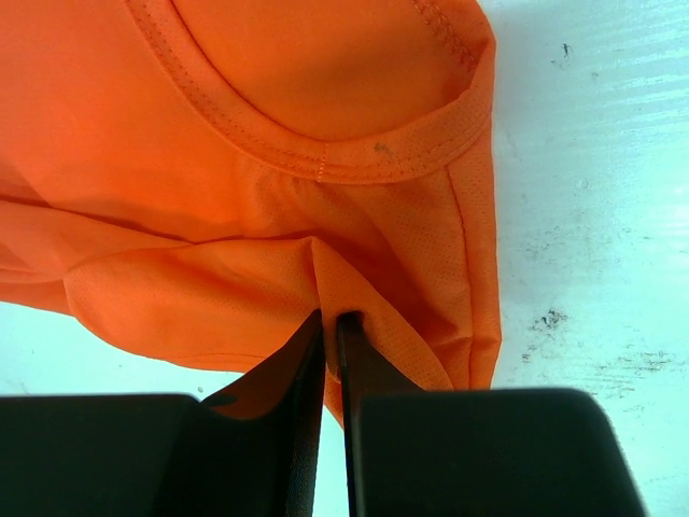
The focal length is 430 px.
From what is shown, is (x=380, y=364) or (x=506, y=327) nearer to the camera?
(x=380, y=364)

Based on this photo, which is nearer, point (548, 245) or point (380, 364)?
point (380, 364)

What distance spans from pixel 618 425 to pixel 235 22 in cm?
18.3

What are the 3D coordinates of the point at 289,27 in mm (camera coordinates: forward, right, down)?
(121, -16, -67)

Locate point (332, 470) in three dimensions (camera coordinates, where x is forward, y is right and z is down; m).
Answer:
(0.238, -0.008, 0.117)

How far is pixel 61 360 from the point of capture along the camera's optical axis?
31.9 centimetres

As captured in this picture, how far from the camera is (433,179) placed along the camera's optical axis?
0.125 m

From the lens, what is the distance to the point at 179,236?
179mm

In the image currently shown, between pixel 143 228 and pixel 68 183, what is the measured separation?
41 mm

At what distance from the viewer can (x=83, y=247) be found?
194 mm

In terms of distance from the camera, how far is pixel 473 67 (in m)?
0.110

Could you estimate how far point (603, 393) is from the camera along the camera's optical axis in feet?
0.466

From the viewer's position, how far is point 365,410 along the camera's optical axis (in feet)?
0.108

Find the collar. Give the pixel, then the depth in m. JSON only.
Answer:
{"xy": [323, 162], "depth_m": 0.134}

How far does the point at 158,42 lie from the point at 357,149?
0.077 meters

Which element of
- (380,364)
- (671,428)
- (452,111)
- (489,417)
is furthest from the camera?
(671,428)

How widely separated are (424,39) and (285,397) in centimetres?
9.6

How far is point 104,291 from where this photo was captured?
0.624 ft
